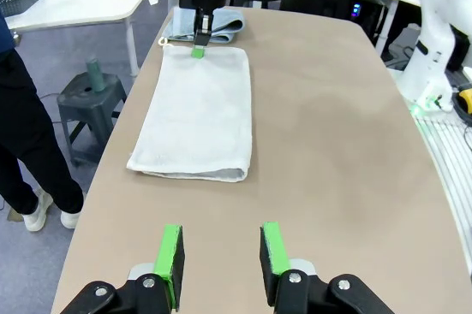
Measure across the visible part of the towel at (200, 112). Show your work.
Actual span ≈ 18.9 cm
Endpoints: (149, 109), (251, 116)
Apparent span = √((251 - 149)² + (116 - 109)²) = 102 px
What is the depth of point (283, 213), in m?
0.43
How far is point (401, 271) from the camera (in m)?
0.37
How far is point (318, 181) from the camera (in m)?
0.47
